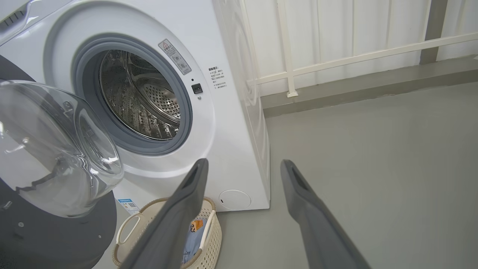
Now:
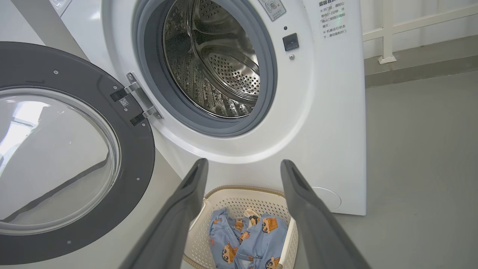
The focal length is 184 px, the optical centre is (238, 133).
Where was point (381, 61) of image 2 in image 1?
[288, 95]
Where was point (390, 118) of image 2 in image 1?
[292, 137]
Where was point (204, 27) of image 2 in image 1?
[139, 63]
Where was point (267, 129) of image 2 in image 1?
[189, 148]
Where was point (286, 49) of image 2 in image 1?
[195, 92]
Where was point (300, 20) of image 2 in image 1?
[200, 76]
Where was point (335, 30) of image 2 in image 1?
[220, 84]
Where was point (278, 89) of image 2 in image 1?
[193, 118]
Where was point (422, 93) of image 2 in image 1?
[314, 118]
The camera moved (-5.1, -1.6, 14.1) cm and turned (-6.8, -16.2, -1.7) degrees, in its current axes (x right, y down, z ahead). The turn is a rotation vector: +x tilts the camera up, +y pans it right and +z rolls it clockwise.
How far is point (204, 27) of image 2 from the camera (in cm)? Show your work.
Match in image 1: (139, 63)
Lens distortion: small
With the camera's turn undone = (139, 63) rotated by (6.8, 16.2, 1.7) degrees = (198, 43)
Shift in y = 43 − 27 = 16 px
Pixels from centre = 43 − 133 = -90 px
Depth = (focal length × move down − pixels from centre × move ahead) / shift = (184 × (-1.6) − (-90) × 14.1) / 16 = (-294.4 − (-1269)) / 16 = 974.6 / 16 = 60.9 cm
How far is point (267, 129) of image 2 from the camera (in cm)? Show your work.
Match in image 1: (189, 148)
Lens distortion: small
With the camera's turn undone = (189, 148) rotated by (6.8, 16.2, 1.7) degrees = (242, 125)
Shift in x = 242 − 267 = -25 px
Pixels from centre = 242 − 238 = 4 px
Depth = (focal length × move right − pixels from centre × move ahead) / shift = (184 × (-5.1) − 4 × 14.1) / (-25) = (-938.4 − 56.4) / (-25) = -994.8 / (-25) = 39.8 cm
